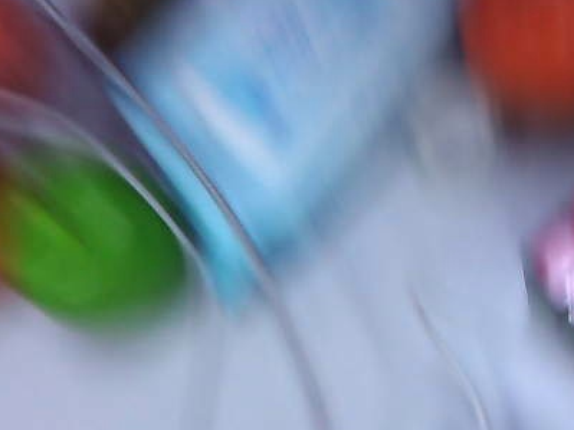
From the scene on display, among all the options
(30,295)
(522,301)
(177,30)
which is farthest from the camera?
(177,30)

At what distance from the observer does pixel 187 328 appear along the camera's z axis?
0.361m

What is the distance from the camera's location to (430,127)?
0.316 metres

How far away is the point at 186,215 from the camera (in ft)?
1.119

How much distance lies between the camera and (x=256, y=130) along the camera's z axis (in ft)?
1.082

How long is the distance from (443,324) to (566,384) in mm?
60

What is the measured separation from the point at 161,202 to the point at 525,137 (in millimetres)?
183

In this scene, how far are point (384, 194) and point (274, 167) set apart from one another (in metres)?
0.060

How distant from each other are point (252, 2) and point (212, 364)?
19.3cm

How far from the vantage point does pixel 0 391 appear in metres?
0.395

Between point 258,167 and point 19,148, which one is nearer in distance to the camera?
point 258,167

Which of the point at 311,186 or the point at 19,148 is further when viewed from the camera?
the point at 19,148

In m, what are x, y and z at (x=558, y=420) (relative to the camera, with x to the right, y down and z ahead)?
(0.118, 0.089, 0.272)

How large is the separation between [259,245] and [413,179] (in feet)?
0.278

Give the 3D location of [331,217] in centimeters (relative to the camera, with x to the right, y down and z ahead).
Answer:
(2.2, 0.1, 32.4)

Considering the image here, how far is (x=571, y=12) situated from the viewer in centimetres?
25.2

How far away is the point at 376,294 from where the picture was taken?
0.324 meters

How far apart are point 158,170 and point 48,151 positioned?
0.073 meters

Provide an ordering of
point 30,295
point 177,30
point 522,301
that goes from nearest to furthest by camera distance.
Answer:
point 522,301 → point 30,295 → point 177,30

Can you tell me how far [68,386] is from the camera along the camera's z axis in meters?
0.378

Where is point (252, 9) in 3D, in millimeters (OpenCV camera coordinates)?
(-18, -108, 355)

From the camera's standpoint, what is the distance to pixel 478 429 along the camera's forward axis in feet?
0.933
